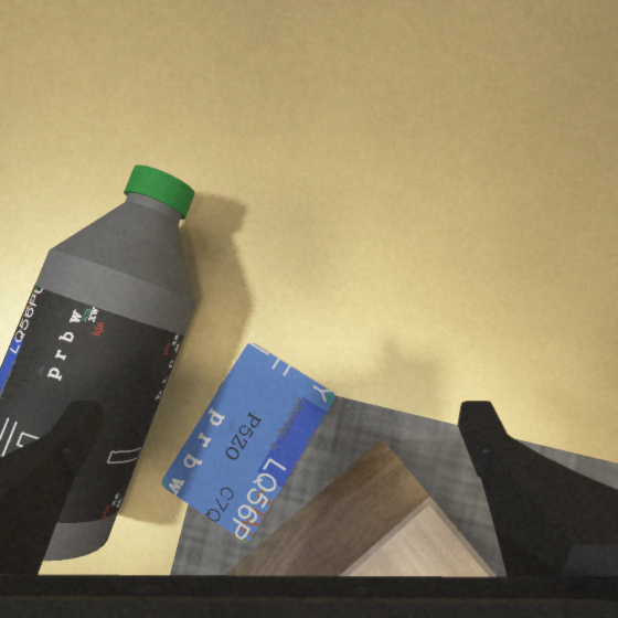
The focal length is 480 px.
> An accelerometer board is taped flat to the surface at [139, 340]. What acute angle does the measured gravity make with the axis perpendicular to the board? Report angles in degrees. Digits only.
49
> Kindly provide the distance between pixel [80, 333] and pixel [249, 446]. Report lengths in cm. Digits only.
10.2
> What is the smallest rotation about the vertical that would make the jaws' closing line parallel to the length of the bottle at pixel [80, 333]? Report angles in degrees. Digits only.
71
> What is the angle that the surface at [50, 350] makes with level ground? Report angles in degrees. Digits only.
3
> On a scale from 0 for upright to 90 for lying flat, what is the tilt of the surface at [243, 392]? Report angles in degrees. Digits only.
90
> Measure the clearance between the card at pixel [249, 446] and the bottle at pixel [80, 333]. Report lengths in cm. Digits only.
1.8
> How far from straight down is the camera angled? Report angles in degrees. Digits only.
8
